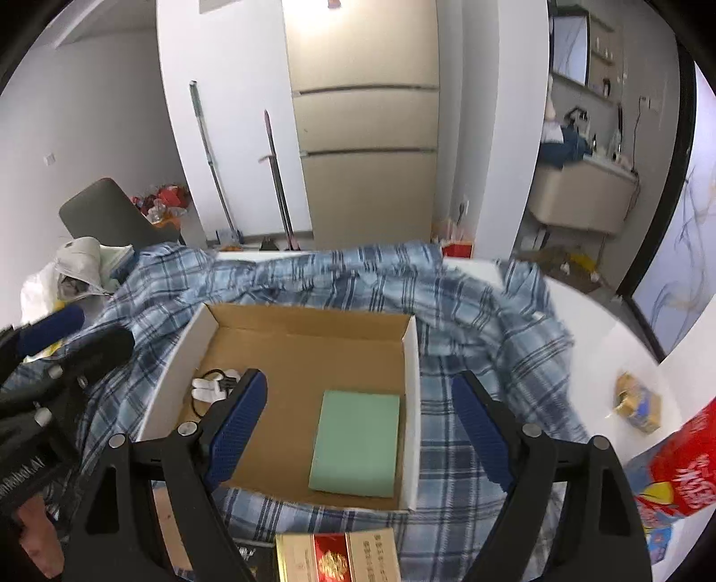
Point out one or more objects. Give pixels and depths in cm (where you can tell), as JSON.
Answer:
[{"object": "red snack bag", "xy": [685, 466]}, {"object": "white table", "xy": [604, 340]}, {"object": "red-gold carton", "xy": [336, 558]}, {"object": "black ring", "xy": [213, 387]}, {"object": "white-sided cardboard box", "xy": [414, 394], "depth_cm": 20.9}, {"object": "blue plaid cloth", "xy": [483, 323], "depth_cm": 27.6}]

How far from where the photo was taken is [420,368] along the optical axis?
10.65 inches

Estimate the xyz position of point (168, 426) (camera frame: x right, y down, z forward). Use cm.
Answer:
(-18.9, 12.8, 20.6)

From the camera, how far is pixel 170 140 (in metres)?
2.28

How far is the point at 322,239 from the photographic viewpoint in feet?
3.93

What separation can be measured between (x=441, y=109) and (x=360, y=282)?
1.34 m

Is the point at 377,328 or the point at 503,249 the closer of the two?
the point at 377,328

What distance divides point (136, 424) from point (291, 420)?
0.19 m

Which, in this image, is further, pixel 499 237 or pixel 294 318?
pixel 499 237

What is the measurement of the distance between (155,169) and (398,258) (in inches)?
129.22

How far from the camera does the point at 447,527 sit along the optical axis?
0.510ft

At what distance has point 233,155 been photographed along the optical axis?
134.2cm

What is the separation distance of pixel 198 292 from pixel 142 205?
2859 millimetres

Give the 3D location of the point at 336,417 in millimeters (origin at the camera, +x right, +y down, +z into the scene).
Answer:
(-18, 105, 226)

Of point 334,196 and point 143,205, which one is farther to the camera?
point 143,205

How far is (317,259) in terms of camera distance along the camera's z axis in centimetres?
38.7

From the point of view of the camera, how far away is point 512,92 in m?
0.72

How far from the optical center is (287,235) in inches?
54.52
